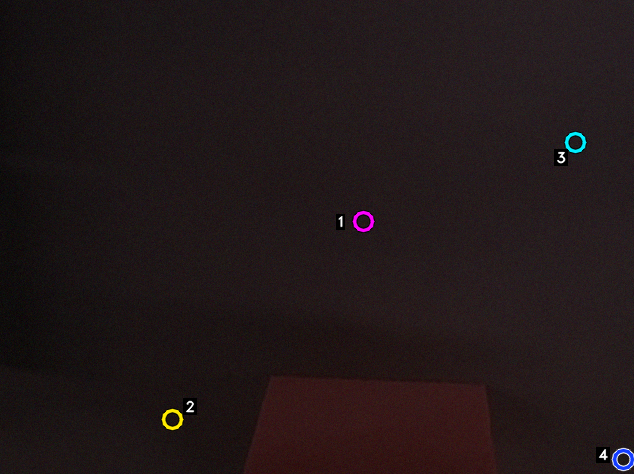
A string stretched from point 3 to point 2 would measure 13.3 cm.
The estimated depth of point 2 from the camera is 21.8 cm.
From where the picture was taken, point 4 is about 20.5 cm away.
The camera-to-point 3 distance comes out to 16.8 cm.
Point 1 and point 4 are 10.1 cm apart.
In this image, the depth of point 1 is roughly 18.3 cm.
